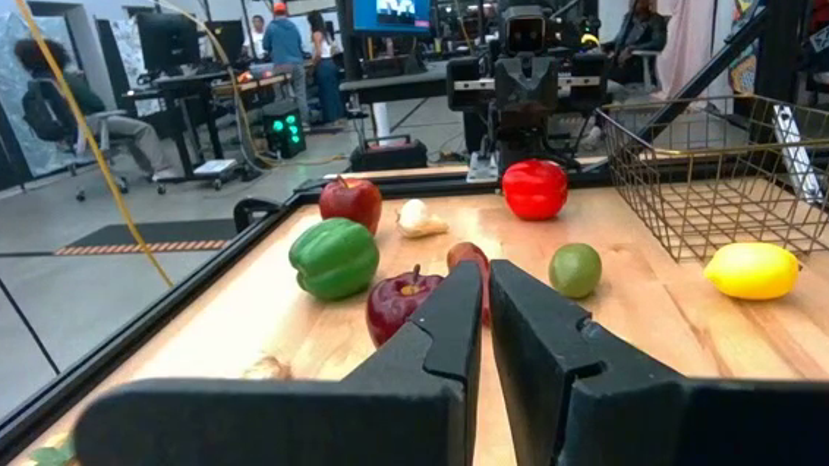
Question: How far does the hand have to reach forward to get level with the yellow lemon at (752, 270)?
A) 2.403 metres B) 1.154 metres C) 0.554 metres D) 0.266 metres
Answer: D

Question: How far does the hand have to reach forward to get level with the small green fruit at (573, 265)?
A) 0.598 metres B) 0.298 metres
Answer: B

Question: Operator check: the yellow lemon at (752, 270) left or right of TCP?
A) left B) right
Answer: B

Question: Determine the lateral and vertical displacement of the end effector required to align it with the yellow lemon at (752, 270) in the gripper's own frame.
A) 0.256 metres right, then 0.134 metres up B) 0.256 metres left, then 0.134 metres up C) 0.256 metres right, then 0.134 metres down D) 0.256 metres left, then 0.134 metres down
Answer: C

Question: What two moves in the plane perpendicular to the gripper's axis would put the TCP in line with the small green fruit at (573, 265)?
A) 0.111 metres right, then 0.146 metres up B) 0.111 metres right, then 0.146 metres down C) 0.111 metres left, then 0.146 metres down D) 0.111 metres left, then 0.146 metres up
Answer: B

